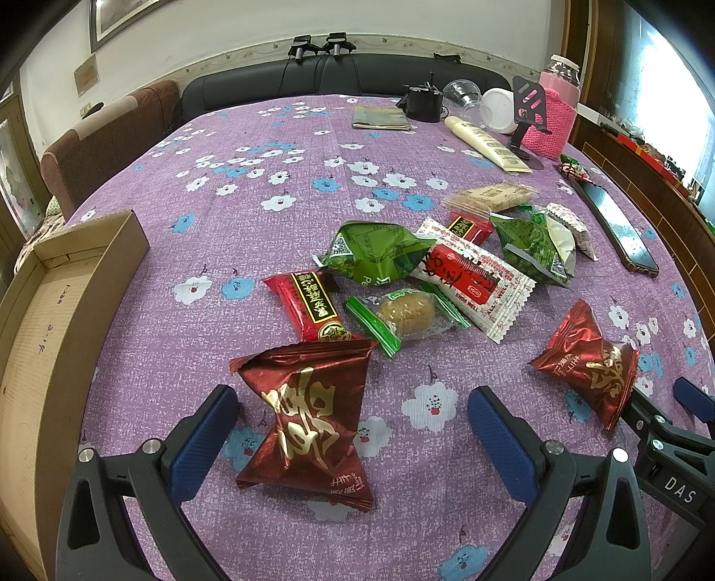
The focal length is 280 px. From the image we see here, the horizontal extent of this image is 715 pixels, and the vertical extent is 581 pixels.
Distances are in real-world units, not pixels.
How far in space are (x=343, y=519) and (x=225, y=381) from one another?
0.08 metres

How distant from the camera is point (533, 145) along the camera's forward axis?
0.971 feet

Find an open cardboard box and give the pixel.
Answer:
[49, 322]

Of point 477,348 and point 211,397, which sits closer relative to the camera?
point 211,397

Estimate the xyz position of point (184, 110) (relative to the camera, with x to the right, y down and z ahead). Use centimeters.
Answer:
(-90.9, -106.3, 97.1)

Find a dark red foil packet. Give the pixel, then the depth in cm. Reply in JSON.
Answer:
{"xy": [311, 416], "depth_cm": 8.1}

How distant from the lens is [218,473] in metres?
0.09

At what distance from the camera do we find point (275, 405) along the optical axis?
77mm

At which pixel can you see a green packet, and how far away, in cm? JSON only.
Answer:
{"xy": [376, 255], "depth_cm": 12.1}

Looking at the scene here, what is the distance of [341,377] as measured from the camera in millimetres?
89

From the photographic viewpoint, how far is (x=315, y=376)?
0.09 meters

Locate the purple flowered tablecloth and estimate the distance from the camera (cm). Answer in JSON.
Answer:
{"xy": [250, 148], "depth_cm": 27.6}

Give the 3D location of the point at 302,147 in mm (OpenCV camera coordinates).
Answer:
(-57, -179, 264)

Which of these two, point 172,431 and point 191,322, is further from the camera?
point 191,322

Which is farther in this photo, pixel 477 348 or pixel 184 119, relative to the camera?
pixel 184 119

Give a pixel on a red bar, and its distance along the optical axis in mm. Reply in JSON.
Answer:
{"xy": [311, 306], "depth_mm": 117}

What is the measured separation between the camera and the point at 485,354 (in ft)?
0.40

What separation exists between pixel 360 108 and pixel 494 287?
389mm

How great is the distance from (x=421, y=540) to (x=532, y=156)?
44.8 cm

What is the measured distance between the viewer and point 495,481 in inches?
3.37

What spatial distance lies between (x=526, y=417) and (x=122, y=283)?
251 mm

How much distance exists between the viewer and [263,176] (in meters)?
0.22
